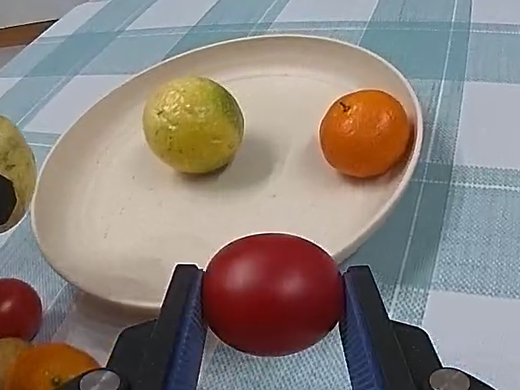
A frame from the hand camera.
**teleop here, will the round red tomato located at <272, 288> fit between the pads at 7.5 centimeters open? True or false?**
True

**Can you estimate how wide the orange located at <368, 129> actually is? A rough figure will do.**
4 centimeters

**Guess how far the orange located at <368, 129> is from the lens. A rough figure will do.**
22 centimeters

**Looking at this photo, what's the depth of the cream plate located at <114, 219>? A rough figure will do.**
26 centimeters

**How far is the round red tomato located at <272, 288> from me, looking through this camera? A rough figure will do.**
11 centimeters

